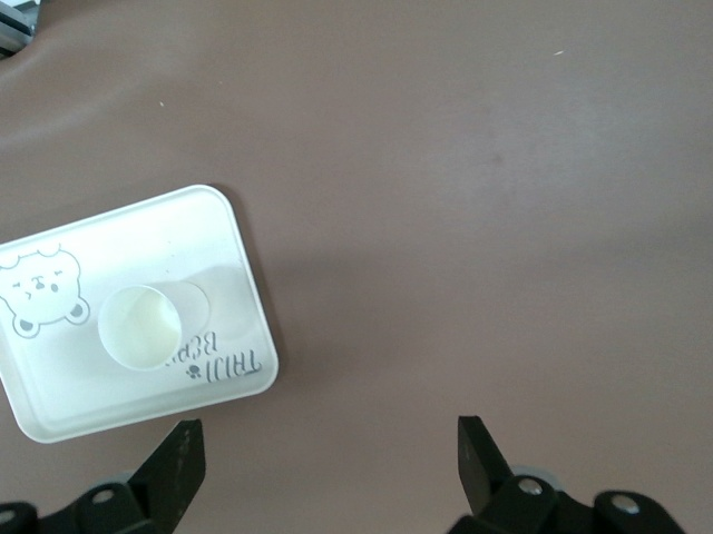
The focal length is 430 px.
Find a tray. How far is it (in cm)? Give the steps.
Pixel: (68, 389)
Endpoints: (93, 217), (154, 416)
Size in pixels = √((154 − 93)² + (416 − 217)²) = 208 px
Physical size ≈ 22.3 cm
Depth = focal length × physical size / size in pixels = 430 × 22.3 / 208 = 46.1 cm
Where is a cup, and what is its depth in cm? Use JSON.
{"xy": [147, 322], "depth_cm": 44.1}
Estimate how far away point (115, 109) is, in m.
0.43
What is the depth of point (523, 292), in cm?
41.7
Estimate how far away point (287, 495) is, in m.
0.47
